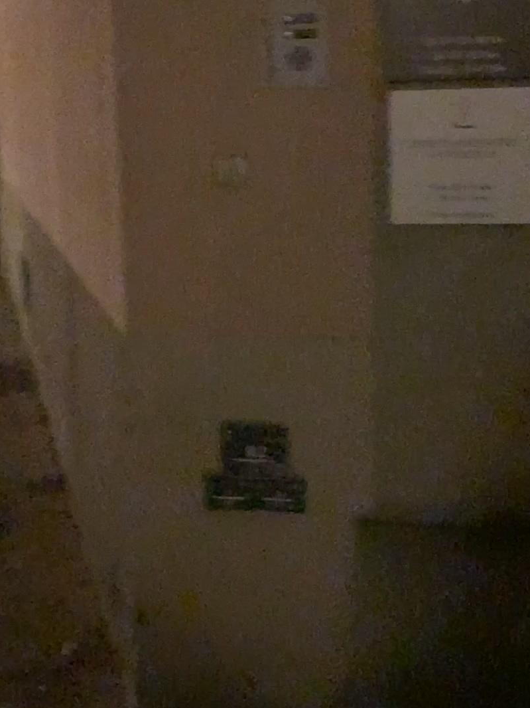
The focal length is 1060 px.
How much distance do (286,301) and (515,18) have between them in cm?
74

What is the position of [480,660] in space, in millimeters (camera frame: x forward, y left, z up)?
(2316, -463, -654)

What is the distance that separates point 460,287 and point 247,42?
67 centimetres

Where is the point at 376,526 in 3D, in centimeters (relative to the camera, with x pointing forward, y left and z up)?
(230, -24, -37)

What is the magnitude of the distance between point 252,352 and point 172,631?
0.69 m

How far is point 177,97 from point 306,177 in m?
0.32

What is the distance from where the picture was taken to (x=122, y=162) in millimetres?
2255

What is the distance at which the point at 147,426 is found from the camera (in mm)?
2408

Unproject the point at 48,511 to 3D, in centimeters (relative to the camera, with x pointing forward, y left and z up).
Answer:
(375, 75, -54)

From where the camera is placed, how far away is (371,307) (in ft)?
7.32

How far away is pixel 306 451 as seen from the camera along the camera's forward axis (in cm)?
233

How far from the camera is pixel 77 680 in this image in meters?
2.71

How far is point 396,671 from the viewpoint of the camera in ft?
7.71

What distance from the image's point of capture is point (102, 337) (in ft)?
7.81

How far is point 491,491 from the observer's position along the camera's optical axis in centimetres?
227

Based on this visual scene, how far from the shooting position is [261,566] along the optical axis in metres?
2.42
